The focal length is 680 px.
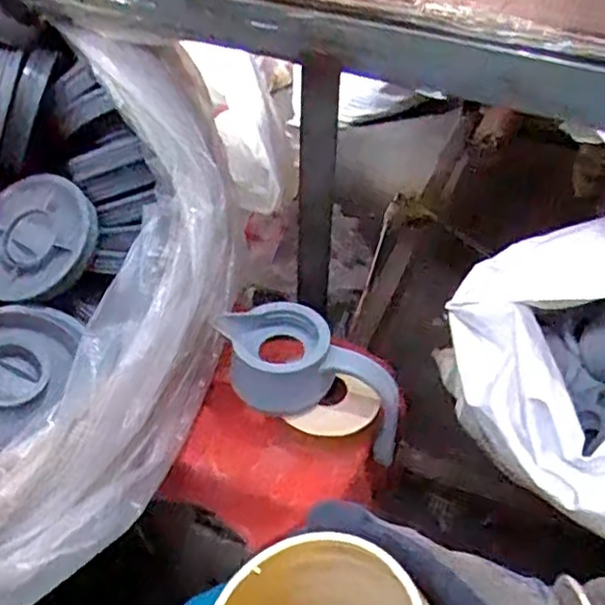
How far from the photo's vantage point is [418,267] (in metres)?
1.272

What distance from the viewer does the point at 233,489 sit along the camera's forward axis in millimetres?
592

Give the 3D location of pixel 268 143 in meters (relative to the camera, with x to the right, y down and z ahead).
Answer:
(-0.062, -0.293, 1.253)

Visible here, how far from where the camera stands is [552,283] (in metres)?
0.683

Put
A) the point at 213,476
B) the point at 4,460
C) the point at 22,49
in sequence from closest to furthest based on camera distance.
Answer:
1. the point at 4,460
2. the point at 213,476
3. the point at 22,49

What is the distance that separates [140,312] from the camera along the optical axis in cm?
56.6

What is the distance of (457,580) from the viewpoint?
348mm

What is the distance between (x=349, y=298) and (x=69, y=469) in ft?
2.653

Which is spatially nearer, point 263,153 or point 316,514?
point 316,514

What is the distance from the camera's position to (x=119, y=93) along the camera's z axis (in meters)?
0.637

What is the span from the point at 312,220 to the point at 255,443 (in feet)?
0.807

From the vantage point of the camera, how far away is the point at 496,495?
94.4 cm

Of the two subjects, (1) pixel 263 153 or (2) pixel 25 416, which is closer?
(2) pixel 25 416

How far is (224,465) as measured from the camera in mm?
600

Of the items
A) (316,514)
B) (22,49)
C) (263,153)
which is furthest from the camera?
(263,153)

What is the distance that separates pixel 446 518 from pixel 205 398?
520 millimetres

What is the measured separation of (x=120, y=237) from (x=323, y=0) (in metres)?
0.314

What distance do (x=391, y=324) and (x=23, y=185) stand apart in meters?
0.747

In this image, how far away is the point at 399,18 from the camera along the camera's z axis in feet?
1.730

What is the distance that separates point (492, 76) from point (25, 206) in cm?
47.6

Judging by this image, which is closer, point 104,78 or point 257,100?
point 104,78

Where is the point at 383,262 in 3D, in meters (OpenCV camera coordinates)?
(0.154, -0.075, 1.283)

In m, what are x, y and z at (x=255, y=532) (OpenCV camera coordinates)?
(-0.042, 0.202, 0.591)
